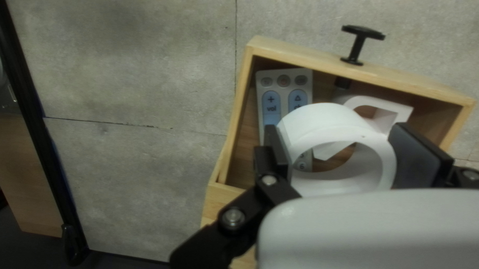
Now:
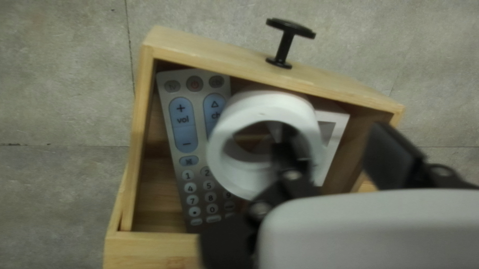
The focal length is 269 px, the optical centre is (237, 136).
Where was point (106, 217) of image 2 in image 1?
[203, 194]
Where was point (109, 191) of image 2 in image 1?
[207, 172]
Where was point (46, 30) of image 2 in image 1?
[181, 43]
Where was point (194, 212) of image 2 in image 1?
hidden
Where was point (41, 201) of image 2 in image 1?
[161, 172]
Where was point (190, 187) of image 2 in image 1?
hidden
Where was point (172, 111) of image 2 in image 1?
[264, 101]
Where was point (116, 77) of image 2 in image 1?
[223, 78]
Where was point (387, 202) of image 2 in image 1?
on the gripper
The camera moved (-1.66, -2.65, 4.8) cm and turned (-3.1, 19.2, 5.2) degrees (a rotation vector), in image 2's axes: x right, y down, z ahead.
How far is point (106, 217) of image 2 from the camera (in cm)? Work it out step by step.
In image 1: (203, 194)
Lens distortion: small
Corrected for the turn = (203, 194) rotated by (3.1, -19.2, -5.2) degrees = (110, 191)
Parallax in y = 191 − 217 = -26 px
Pixels from centre = 191 − 136 = 55 px
Depth = (focal length × move down − pixels from centre × move ahead) / parallax = (269 × (-2.65) − 55 × 4.8) / (-26) = (-712.85 − 264) / (-26) = -976.85 / (-26) = 37.6 cm
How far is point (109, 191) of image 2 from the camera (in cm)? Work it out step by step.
In image 1: (207, 172)
Lens distortion: small
Corrected for the turn = (207, 172) rotated by (3.1, -19.2, -5.2) degrees = (112, 167)
Parallax in y = 167 − 191 = -24 px
Pixels from centre = 167 − 136 = 31 px
Depth = (focal length × move down − pixels from centre × move ahead) / parallax = (269 × (-2.65) − 31 × 4.8) / (-24) = (-712.85 − 148.8) / (-24) = -861.65 / (-24) = 35.9 cm
